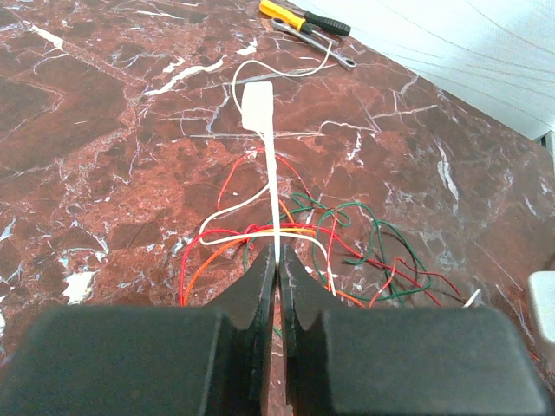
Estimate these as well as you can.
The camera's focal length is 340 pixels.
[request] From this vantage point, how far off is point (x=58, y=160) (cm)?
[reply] 24.2 cm.
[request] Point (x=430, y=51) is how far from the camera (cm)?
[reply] 54.8 cm.
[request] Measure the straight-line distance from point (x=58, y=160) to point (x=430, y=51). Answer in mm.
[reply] 555 mm.
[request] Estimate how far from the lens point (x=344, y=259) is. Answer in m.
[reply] 0.264 m.
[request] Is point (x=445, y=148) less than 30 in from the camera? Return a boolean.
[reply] True
